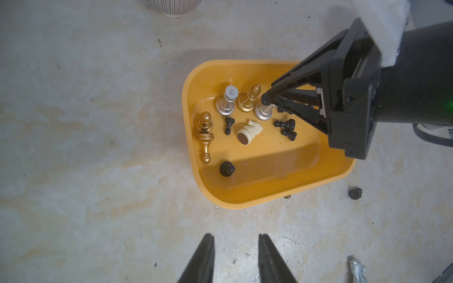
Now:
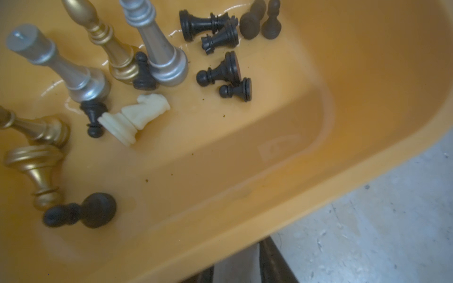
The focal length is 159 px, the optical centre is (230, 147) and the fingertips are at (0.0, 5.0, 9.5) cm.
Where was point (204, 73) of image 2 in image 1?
[279, 122]
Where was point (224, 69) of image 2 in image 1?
[289, 125]
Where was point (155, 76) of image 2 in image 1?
[259, 116]
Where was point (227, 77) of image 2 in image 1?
[288, 128]
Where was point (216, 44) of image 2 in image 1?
[284, 110]
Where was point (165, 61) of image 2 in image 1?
[267, 113]
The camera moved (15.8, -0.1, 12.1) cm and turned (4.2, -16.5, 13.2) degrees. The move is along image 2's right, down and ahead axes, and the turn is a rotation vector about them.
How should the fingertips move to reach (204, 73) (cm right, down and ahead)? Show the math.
In image 1: (279, 122)
Lens distortion: small
With the camera's turn undone = (279, 122) rotated by (-4.2, 16.5, -13.2) degrees = (327, 114)
Shift in x = 327 − 204 = 123 px
Pixels from centre = 327 − 230 = 97 px
Depth = (focal length × move right − pixels from centre × move ahead) ÷ shift = (159 × 15.8 − 97 × 12.1) ÷ 123 = (2512.2 − 1173.7) ÷ 123 = 1338.5 ÷ 123 = 10.9 cm
Right of the camera ≈ -1.8 cm
Down from the camera ≈ -4.8 cm
Offset = (right, down, depth) − fingertips = (-1.8, -4.8, 10.9) − (0.0, 5.0, 9.5) = (-1.8, -9.8, 1.4) cm
Between the fingers? no
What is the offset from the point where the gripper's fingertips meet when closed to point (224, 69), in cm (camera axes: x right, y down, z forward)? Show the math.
In image 1: (289, 125)
Lens distortion: small
With the camera's turn undone = (289, 125) rotated by (-4.2, 16.5, -13.2) degrees = (341, 114)
Shift in x = 341 − 224 = 117 px
Pixels from centre = 341 − 230 = 111 px
Depth = (focal length × move right − pixels from centre × move ahead) ÷ shift = (159 × 15.8 − 111 × 12.1) ÷ 117 = (2512.2 − 1343.1) ÷ 117 = 1169.1 ÷ 117 = 10.0 cm
Right of the camera ≈ -0.4 cm
Down from the camera ≈ -4.6 cm
Offset = (right, down, depth) − fingertips = (-0.4, -4.6, 10.0) − (0.0, 5.0, 9.5) = (-0.4, -9.6, 0.5) cm
Between the fingers? no
